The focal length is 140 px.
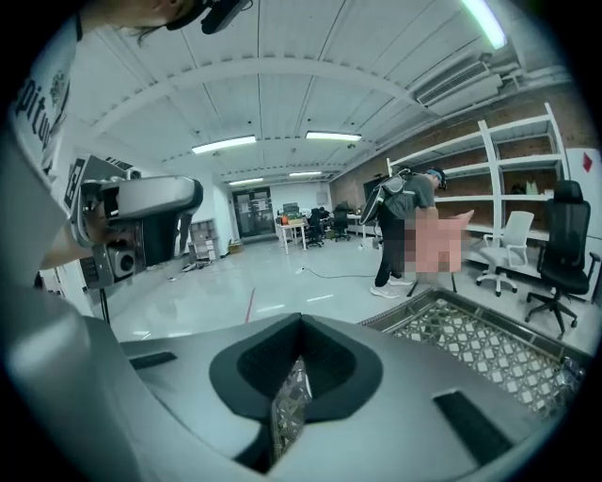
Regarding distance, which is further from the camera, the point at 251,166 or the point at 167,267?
the point at 251,166

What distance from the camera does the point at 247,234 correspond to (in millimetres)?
5479

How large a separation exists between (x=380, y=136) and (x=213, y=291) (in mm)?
5206

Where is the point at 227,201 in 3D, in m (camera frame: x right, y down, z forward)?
(-2.821, -1.542, 5.131)

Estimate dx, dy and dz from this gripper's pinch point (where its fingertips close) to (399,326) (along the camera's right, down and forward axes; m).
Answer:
(0.253, 0.156, 0.164)

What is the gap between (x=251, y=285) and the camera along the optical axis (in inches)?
86.16

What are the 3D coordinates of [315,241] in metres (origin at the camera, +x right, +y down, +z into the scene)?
(0.552, 0.020, 4.525)

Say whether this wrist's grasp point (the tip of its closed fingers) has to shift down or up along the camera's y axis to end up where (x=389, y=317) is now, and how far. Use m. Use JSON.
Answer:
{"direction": "down", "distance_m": 0.144}

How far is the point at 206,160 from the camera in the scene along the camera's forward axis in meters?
3.156

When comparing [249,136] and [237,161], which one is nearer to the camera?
[249,136]

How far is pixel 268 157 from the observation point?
3.904m

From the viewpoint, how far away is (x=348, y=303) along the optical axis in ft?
4.687

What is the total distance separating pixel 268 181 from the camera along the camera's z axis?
5.208m

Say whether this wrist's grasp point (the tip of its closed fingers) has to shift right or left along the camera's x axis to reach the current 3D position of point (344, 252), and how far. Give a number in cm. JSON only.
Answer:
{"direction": "right", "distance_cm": 109.6}

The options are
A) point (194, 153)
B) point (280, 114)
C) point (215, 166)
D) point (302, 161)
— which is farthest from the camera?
point (302, 161)

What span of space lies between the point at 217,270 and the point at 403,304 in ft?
11.898

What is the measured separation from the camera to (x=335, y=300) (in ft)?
5.003

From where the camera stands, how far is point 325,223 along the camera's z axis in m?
4.961

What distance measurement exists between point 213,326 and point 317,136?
3.476 m

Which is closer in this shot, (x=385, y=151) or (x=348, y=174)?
(x=385, y=151)

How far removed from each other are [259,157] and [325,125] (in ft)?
7.131

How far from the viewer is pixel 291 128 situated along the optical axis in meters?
2.577

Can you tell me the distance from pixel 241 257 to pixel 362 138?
489.3cm

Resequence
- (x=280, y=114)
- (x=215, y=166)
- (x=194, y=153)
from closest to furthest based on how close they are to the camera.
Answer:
(x=280, y=114) < (x=194, y=153) < (x=215, y=166)

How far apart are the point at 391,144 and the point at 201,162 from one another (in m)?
5.072

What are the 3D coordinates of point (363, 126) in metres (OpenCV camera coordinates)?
(1.501, -2.637, 2.556)

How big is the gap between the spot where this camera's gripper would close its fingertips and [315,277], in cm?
217.5
